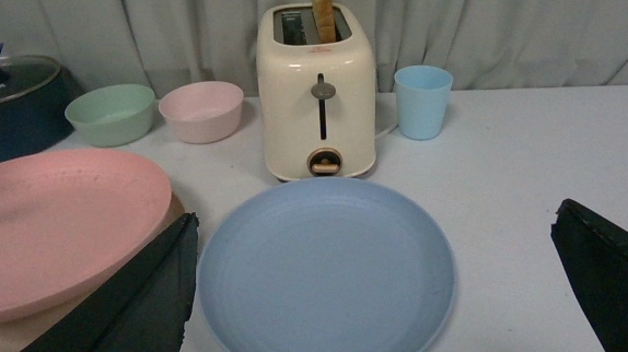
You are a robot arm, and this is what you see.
- Tell me the width of the blue cup in the real world. Give it in centimeters. Number only.
= 6.9
- Who is nearer to the camera, the blue plate or the blue cup?
= blue plate
- Depth of the cream toaster from the viewer? Give it in centimeters. Number only.
= 45.2
- how long the blue cup in real life
Give it in centimeters. Number only.
= 10.9
